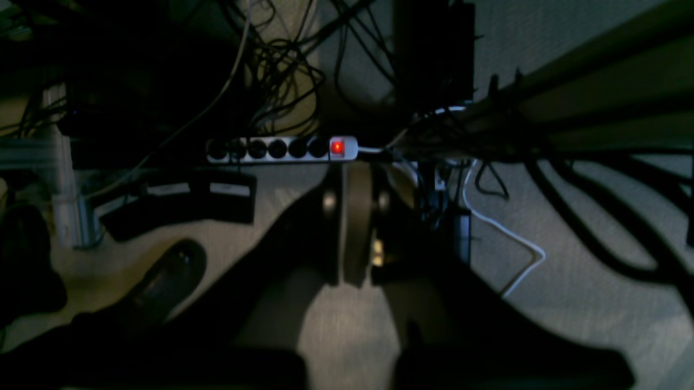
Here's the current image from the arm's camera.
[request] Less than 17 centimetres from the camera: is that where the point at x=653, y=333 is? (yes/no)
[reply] no
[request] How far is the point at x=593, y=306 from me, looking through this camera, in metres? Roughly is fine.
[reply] about 0.36 metres
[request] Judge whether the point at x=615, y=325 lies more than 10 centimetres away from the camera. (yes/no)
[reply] yes
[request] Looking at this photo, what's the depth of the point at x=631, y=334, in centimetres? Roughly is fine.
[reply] about 36 centimetres
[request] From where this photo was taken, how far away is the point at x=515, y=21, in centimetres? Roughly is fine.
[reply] about 30 centimetres
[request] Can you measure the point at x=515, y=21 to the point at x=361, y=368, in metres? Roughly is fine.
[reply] about 0.44 metres
